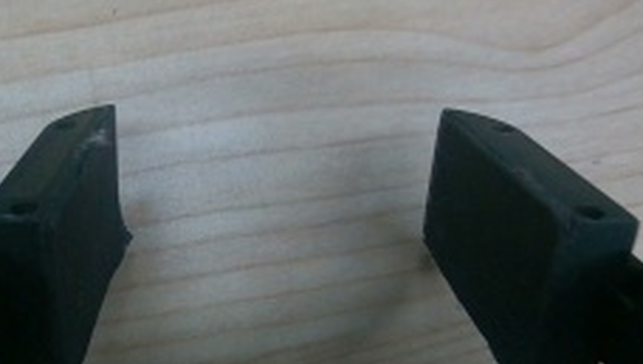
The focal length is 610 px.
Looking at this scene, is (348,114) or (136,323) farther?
(348,114)

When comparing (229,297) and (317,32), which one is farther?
(317,32)

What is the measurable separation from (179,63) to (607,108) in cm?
8.7

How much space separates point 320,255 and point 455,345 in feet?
0.088

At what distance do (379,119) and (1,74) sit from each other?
0.077m

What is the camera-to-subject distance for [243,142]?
0.118 metres

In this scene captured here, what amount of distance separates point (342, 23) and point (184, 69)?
0.035 metres

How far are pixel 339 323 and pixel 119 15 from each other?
0.076 meters

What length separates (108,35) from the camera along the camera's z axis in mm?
122

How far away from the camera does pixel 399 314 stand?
111 millimetres

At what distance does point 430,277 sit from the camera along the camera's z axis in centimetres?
11.4

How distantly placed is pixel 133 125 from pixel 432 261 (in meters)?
0.061

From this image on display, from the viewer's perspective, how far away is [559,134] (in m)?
0.128

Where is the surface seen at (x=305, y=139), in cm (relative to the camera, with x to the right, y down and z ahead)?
(-0.3, -0.8, 12.0)

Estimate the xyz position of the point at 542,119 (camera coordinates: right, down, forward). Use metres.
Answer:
(0.043, -0.013, 0.129)

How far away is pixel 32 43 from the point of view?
0.118 m

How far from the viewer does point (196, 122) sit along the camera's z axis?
4.64 inches

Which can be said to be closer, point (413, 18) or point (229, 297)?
point (229, 297)

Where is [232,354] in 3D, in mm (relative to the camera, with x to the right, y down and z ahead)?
(-15, 29, 104)

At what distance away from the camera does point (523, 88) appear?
13.1 centimetres

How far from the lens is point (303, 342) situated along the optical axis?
0.107 meters
